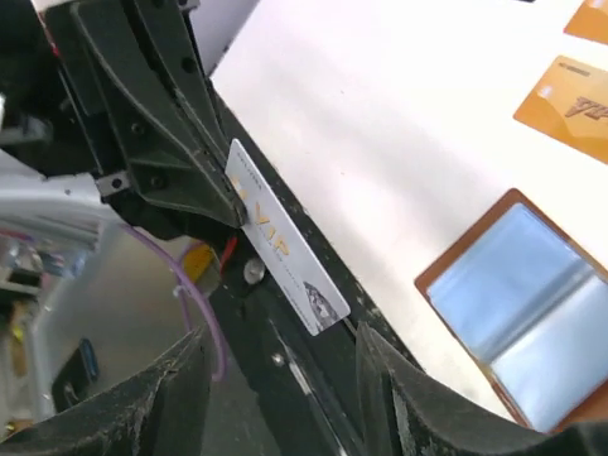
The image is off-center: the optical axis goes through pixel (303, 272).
### x, y, z in millimetres of the gold card marked VIP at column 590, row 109 relative to the camera (x right, y up, z backward)?
[197, 112, -336]

### Estimate the offset from the camera to the silver VIP card in millimetres, expressed along x right, y up, z backward.
[2, -6, -214]

